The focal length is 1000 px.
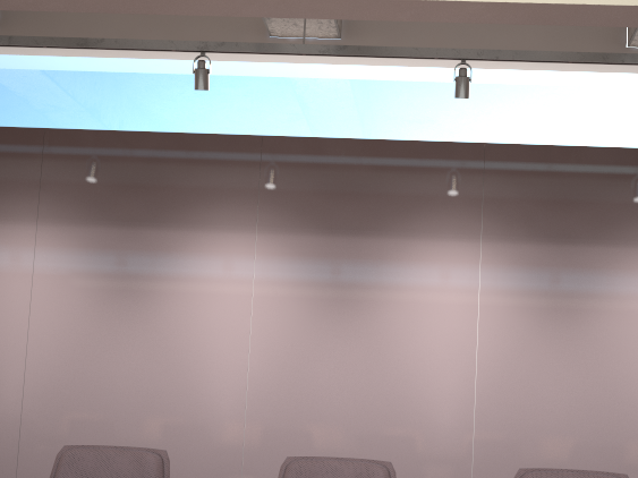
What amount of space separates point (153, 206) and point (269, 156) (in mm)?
881

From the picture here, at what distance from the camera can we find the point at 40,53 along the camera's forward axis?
7755mm

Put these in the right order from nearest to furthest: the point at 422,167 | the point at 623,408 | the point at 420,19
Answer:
the point at 420,19 < the point at 623,408 < the point at 422,167

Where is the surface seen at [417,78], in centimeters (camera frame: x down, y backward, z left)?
(-117, -744, -73)

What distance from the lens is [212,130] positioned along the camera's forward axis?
297 inches

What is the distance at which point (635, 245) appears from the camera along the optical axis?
6731mm

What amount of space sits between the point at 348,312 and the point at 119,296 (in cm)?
160

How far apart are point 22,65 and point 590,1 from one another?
5.70 metres

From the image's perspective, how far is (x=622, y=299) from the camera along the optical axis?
6679 millimetres

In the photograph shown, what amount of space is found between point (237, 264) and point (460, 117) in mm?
1949

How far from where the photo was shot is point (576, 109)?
728 cm

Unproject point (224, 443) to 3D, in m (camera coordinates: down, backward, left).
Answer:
(1.39, -6.81, 0.64)

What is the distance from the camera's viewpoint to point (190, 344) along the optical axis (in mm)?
6957

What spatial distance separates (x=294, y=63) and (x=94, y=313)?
7.63 ft

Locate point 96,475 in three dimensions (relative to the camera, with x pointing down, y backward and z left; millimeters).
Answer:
(994, -4231, 933)

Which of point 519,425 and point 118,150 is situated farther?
point 118,150

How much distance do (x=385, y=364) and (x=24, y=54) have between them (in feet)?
11.8

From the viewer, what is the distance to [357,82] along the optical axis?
749 centimetres

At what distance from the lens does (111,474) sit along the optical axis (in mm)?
4233

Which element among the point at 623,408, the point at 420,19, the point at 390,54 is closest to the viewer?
the point at 420,19

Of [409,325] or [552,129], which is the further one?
[552,129]

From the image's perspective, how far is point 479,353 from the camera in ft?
22.1
